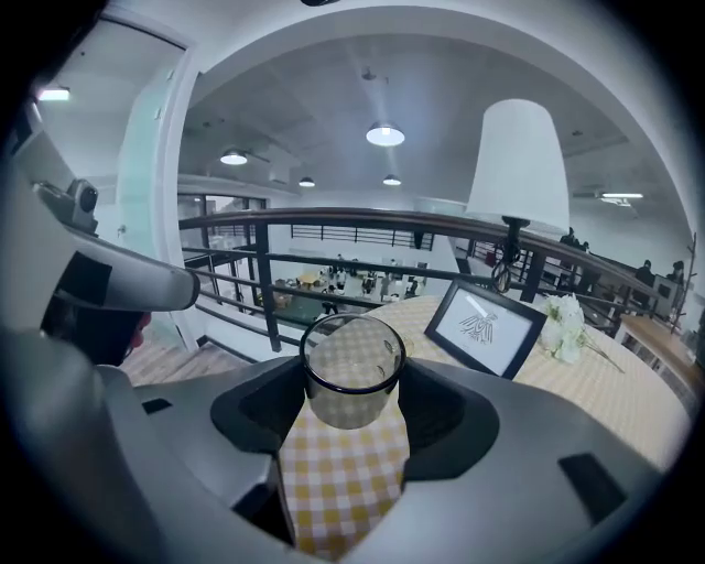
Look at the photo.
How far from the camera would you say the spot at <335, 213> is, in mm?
625 mm.

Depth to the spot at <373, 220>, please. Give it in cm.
59.7 cm.

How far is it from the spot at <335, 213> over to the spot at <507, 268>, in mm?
575 mm.

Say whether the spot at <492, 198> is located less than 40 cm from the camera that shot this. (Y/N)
Y.

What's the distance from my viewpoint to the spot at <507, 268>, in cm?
19.0 cm.

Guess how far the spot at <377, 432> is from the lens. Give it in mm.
120 mm.

